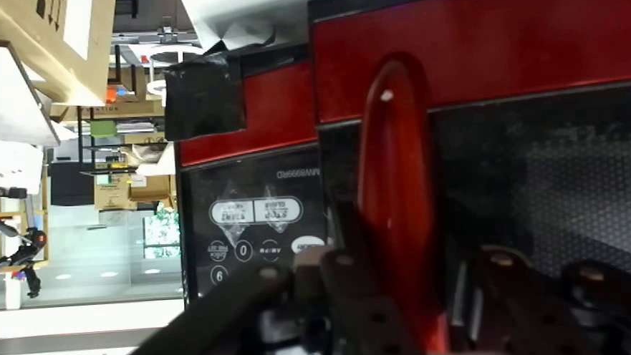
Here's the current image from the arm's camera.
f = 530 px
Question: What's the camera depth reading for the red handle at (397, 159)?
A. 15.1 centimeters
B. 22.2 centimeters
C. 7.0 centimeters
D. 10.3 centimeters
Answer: A

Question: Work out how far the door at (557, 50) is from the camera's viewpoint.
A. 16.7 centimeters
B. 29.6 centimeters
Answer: A

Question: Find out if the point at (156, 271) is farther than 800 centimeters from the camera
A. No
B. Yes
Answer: A

